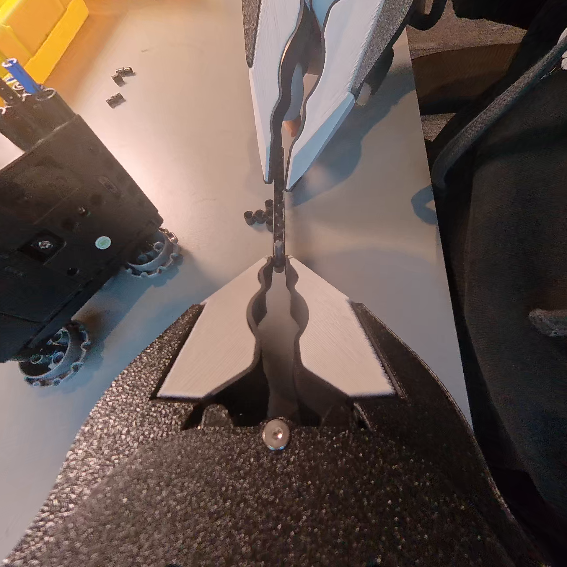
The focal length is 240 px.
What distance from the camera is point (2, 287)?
0.10m

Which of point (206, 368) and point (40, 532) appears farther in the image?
point (206, 368)

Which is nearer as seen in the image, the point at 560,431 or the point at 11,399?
the point at 560,431

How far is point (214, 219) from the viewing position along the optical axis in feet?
0.61

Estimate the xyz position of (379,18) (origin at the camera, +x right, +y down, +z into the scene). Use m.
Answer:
(0.047, -0.130, 0.117)

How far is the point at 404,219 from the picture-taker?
174 mm

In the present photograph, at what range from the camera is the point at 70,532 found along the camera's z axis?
0.130 ft

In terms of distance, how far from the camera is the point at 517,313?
12.0 centimetres

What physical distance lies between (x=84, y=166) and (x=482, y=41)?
202.4cm

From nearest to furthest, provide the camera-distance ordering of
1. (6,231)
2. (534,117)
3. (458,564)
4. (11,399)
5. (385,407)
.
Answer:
(458,564) < (385,407) < (6,231) < (534,117) < (11,399)

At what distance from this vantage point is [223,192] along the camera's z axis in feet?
0.64

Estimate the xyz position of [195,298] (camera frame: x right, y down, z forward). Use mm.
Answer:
(-61, 10, 167)

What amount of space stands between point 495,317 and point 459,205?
0.08 metres

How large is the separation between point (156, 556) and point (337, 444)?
35 millimetres

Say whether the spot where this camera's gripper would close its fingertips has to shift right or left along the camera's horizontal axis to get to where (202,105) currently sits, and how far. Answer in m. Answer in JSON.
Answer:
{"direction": "left", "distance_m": 0.078}

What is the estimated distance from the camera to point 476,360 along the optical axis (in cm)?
14.5

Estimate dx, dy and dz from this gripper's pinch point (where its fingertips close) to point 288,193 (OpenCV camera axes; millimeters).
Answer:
(4, -57, 37)

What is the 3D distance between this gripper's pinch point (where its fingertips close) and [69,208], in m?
0.11

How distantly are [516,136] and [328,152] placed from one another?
4.66 inches

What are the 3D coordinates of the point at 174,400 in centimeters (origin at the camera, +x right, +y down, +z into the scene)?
(-2.9, 3.1, 6.3)

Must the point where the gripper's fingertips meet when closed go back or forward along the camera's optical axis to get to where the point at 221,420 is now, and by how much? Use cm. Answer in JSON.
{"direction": "back", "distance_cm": 9.5}

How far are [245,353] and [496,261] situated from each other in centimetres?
14.3

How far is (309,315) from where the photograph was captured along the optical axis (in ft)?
0.30

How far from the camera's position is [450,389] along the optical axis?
13.7cm

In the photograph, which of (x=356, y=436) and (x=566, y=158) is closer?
(x=356, y=436)

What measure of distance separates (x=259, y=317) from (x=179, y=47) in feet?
1.09

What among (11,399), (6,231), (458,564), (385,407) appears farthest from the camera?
(11,399)
